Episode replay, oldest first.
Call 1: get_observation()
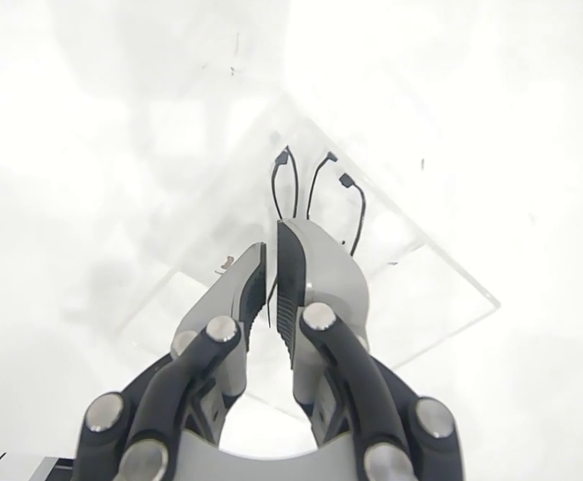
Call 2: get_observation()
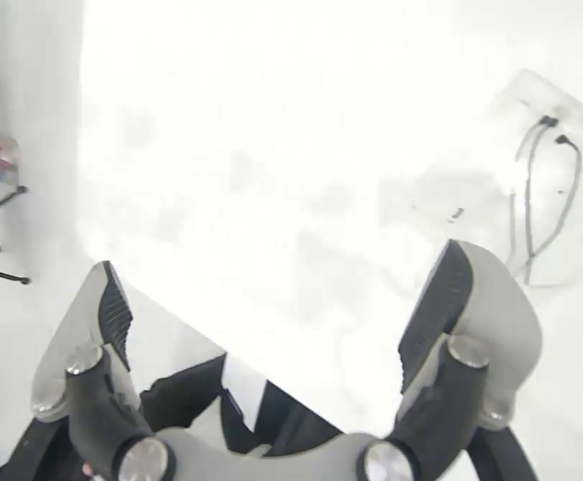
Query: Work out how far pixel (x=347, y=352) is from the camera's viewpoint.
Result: 0.271 meters.
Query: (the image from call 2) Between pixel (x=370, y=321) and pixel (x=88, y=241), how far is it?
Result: 0.415 meters.
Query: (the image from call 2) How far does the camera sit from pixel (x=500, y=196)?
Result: 0.208 meters.
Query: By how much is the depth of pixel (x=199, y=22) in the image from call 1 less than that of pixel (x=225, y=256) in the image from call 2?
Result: 0.229 meters.
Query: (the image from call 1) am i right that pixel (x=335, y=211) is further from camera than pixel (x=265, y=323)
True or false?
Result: False.
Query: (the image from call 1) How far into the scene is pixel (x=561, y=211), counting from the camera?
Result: 0.143 meters.
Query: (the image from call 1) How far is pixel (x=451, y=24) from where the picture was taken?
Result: 0.101 meters.
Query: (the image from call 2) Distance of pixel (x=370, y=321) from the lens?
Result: 0.258 meters.
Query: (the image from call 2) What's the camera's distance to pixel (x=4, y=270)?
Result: 2.276 meters.
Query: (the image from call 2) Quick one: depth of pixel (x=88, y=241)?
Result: 0.450 meters.
